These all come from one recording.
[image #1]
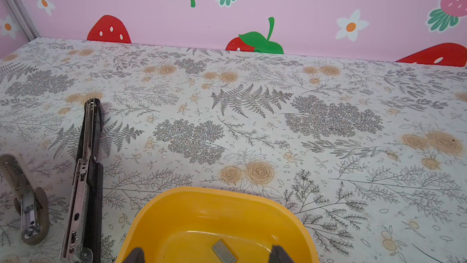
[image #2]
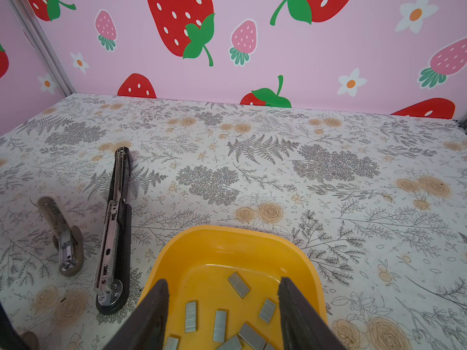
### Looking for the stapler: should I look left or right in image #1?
Left

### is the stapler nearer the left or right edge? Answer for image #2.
Left

